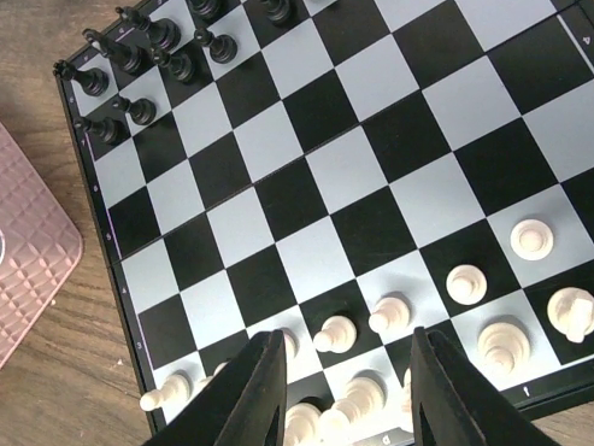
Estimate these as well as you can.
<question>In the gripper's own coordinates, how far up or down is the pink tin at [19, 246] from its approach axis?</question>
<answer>down by 7.0 cm</answer>
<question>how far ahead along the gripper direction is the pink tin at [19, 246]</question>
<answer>around 15.1 cm</answer>
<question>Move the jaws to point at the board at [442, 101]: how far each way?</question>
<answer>right by 4.2 cm, up by 1.8 cm</answer>
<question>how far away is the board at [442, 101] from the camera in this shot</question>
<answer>around 20.8 cm</answer>
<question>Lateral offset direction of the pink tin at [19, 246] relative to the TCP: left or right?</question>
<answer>left</answer>
